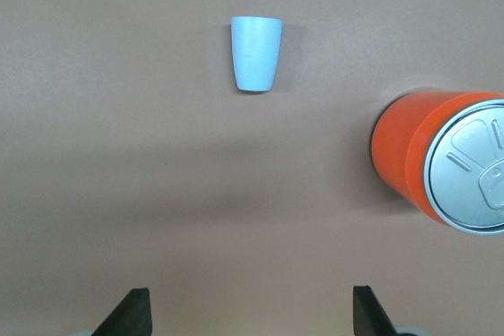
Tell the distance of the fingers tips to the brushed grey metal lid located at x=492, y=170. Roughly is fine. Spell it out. Three hundred sixty-five millimetres.
